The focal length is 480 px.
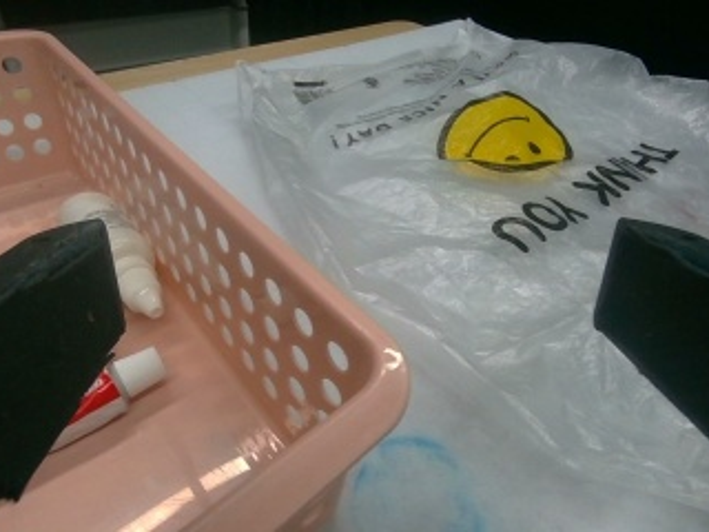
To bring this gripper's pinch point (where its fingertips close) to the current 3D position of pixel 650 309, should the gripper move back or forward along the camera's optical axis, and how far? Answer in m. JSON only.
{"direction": "back", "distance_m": 0.035}

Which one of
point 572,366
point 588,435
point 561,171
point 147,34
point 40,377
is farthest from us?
point 147,34

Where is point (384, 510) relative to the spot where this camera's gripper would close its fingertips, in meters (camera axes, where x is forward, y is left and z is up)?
(0.060, -0.010, -0.090)

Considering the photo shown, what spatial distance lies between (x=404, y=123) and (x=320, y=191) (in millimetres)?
122

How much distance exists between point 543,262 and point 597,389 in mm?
82

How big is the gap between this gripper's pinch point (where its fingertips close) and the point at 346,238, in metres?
0.166

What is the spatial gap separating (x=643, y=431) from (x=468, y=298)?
93 mm

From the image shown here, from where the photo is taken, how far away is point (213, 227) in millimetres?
160

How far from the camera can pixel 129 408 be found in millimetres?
183

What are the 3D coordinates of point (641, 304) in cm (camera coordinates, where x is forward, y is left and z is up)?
(7.5, -4.4, -0.6)

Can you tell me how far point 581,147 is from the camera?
388 millimetres

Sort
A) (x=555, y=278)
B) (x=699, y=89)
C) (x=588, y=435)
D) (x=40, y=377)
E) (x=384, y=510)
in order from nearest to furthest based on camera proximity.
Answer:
1. (x=40, y=377)
2. (x=384, y=510)
3. (x=588, y=435)
4. (x=555, y=278)
5. (x=699, y=89)

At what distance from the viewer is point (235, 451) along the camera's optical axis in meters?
0.175

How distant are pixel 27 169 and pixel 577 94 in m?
0.456

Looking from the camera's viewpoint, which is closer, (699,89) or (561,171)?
(561,171)

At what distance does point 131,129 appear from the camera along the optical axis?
0.191 metres

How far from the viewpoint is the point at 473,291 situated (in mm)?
253

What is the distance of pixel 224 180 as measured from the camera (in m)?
0.308

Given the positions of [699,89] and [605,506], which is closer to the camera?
[605,506]

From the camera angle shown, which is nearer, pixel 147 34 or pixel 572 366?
pixel 572 366

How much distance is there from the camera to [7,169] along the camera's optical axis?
0.888 feet

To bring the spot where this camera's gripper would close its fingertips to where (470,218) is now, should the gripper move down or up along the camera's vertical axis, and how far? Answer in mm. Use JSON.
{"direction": "up", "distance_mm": 25}

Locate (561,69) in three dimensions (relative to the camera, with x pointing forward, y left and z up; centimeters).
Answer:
(49.0, -20.8, 19.7)

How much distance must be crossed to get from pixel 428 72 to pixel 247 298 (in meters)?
0.390

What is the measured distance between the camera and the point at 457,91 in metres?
0.446

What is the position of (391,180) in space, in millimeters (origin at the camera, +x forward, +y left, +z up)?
(319, -24, 56)

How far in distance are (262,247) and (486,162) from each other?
250mm
